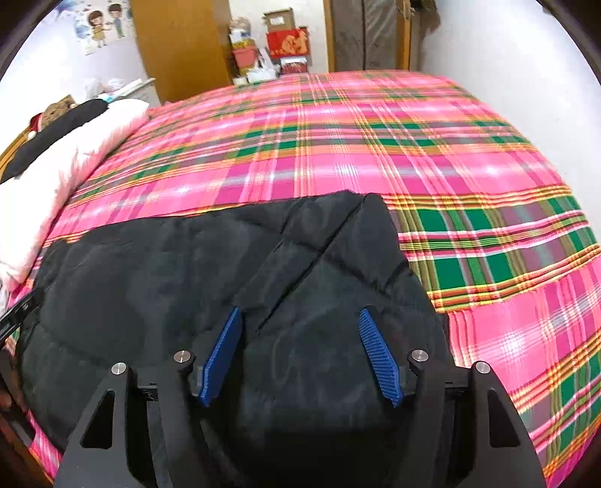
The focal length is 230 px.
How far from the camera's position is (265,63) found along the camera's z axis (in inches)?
65.17

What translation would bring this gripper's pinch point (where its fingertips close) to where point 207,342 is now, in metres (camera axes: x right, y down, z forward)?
(-0.038, 0.000, -0.046)

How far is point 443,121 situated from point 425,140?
13.1cm

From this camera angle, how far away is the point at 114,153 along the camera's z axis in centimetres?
62.1

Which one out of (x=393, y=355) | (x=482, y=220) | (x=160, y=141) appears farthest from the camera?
(x=160, y=141)

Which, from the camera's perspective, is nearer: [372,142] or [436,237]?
[436,237]

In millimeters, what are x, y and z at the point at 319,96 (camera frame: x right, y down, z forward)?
(60, -457, 563)

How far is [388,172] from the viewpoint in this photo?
1.049 ft

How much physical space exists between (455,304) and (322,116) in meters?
0.473

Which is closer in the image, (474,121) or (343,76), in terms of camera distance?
(474,121)

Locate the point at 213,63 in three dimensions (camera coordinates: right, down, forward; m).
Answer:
(-0.764, -1.690, 1.439)

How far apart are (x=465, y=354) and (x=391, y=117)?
496 millimetres

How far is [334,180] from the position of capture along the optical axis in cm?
32.0

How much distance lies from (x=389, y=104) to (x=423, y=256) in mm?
479

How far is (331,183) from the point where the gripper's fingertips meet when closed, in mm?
236

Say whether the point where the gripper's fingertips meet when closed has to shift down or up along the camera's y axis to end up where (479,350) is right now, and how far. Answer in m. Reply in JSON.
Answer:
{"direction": "down", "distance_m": 0.061}

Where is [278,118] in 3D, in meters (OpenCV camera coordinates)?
(-0.049, -0.327, 0.493)

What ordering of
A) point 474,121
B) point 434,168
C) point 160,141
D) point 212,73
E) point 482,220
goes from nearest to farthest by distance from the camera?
point 482,220 → point 434,168 → point 474,121 → point 160,141 → point 212,73

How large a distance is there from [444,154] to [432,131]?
0.092m

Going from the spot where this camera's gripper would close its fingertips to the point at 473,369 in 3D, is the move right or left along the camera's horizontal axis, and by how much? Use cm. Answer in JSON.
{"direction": "right", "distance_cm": 6.2}

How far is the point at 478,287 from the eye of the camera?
0.649 ft

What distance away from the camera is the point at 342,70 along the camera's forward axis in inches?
80.50

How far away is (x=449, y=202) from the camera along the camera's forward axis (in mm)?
268

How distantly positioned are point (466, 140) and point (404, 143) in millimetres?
151

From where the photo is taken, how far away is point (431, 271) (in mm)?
221

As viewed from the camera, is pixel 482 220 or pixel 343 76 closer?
pixel 482 220

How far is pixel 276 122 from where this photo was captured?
1.567 feet
